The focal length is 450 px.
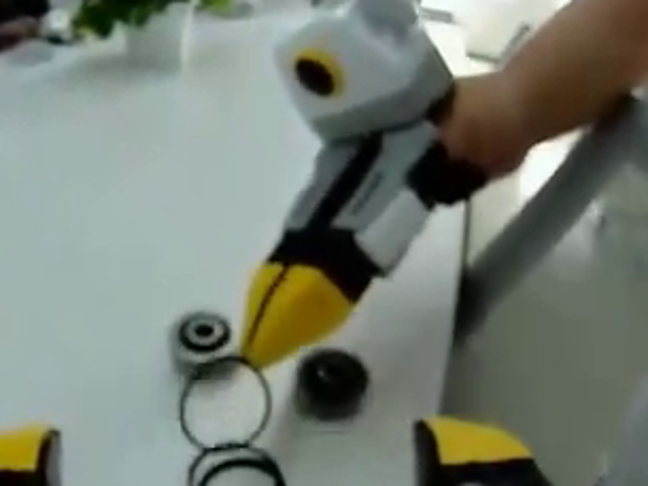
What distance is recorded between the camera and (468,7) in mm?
4386

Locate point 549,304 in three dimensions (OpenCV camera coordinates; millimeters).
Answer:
(781, 211, 1408)

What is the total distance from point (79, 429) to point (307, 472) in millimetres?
122

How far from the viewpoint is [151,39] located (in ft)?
2.51

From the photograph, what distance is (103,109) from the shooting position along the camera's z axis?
58.8cm

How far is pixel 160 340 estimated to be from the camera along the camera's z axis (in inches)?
10.40

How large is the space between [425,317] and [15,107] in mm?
690

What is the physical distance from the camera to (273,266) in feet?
0.70

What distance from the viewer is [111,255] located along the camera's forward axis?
32.2 cm

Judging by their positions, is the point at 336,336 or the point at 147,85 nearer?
the point at 336,336

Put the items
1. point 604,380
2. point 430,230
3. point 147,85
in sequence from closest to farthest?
point 430,230
point 147,85
point 604,380

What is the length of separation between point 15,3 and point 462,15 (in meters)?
4.42

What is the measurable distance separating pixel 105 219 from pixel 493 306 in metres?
0.33

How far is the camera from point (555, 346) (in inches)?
49.13

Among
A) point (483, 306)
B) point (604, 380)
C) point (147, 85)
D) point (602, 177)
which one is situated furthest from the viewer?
point (604, 380)

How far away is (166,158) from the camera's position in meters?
0.47

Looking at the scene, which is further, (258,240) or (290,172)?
(290,172)

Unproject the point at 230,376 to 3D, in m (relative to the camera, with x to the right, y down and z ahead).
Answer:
(-0.052, 0.078, 0.250)

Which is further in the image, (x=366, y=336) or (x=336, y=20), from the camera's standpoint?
(x=366, y=336)

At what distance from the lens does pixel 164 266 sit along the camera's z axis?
1.056 feet

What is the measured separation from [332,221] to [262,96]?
1.704ft

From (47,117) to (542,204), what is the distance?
633 mm

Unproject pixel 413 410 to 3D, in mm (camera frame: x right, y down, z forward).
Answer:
(55, 96, 248)
